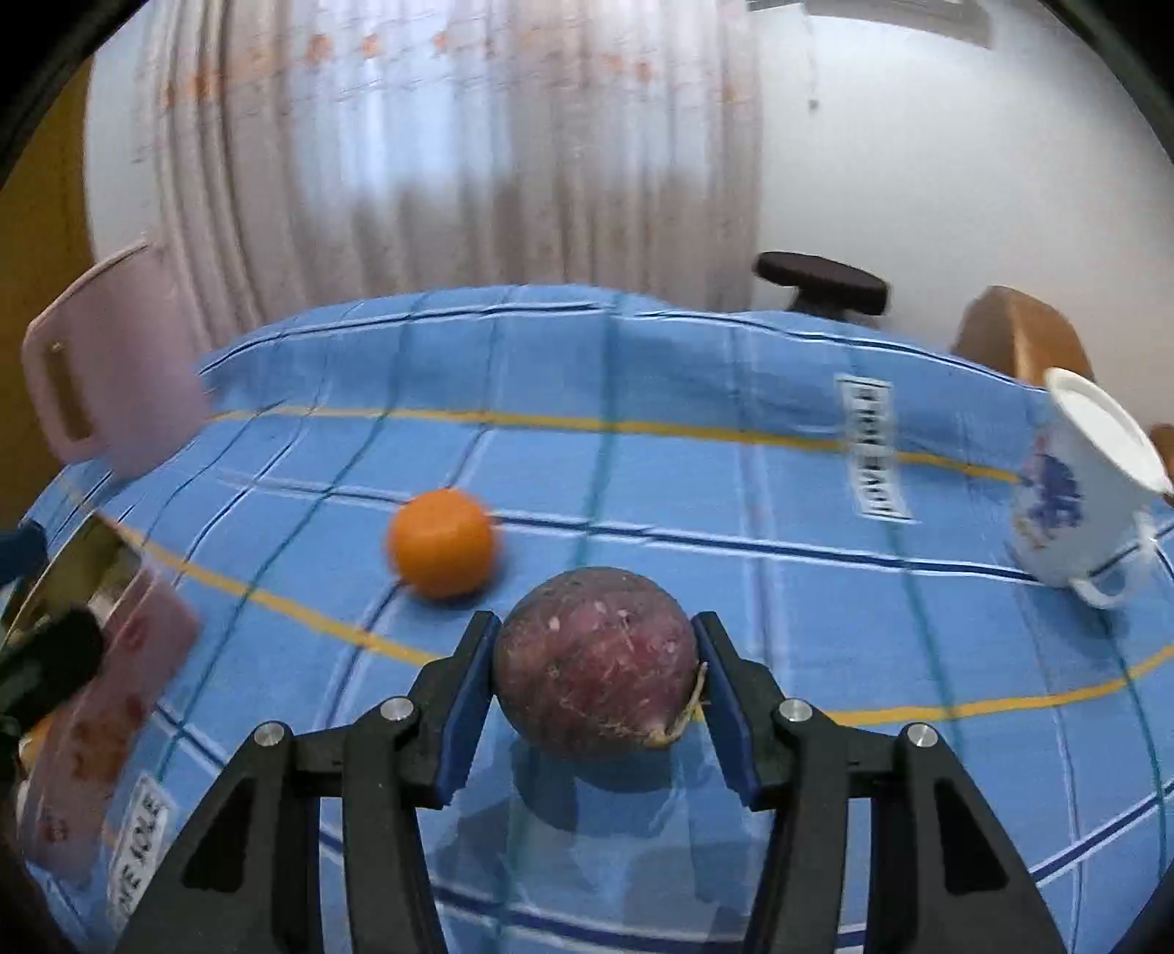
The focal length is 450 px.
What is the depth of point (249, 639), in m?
0.15
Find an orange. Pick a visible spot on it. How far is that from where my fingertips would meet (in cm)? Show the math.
Where the fingertips would meet: at (595, 629), depth ~ 12.9 cm
Orange: at (442, 541), depth ~ 16.3 cm
Forward = object depth - fingertip depth = 16.3 - 12.9 = 3.4 cm
Right of the fingertips ~ -5.7 cm
Down from the fingertips ~ -2.3 cm
Distance = sqrt(forward**2 + right**2 + down**2) = sqrt(3.4**2 + (-5.7)**2 + (-2.3)**2) = 7.0 cm
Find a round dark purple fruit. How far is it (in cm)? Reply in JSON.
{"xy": [596, 665], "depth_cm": 8.6}
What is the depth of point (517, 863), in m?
0.10
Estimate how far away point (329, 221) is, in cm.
73.6
